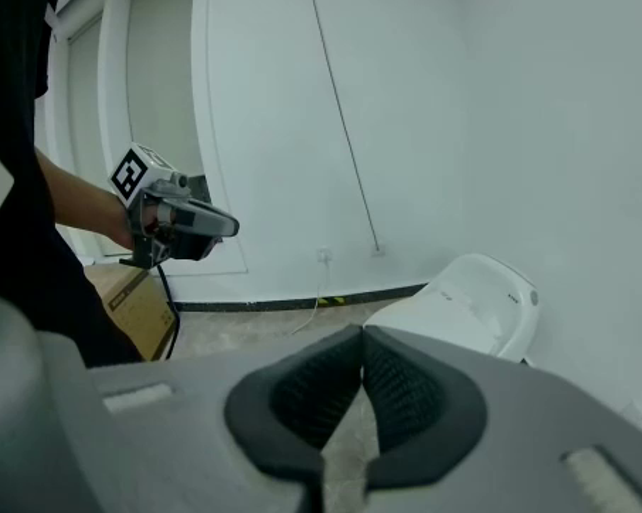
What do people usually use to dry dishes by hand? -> A dish towel
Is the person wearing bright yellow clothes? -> No, the person's clothes are black.
How far are the point at column 387, row 165 and the point at column 468, row 298 from each other, in centimetres? Round it. Digits only. -> 81
How do the point at column 387, row 165 and the point at column 468, row 298 compare, which is closer to the camera? -> point at column 468, row 298
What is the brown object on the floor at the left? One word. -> Box
Does the point at column 445, row 167 lie farther from the camera than the point at column 245, row 288? (Y/N) -> N
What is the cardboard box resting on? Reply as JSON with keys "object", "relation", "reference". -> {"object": "cardboard box", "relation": "on", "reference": "floor"}
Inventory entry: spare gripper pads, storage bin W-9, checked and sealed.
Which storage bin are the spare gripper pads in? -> The spare gripper pads are in storage bin W-9.
